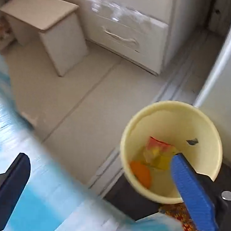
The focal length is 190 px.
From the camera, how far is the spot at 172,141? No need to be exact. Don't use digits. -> Fifty-five centimetres.
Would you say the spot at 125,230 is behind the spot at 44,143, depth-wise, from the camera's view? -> Nope.
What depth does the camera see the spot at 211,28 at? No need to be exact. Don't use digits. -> Eighty-nine centimetres.
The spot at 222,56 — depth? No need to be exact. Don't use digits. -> Twenty-nine centimetres.
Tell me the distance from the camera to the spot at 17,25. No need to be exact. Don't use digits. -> Seventy-five centimetres.
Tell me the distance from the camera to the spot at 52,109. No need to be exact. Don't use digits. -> Seventy-one centimetres.
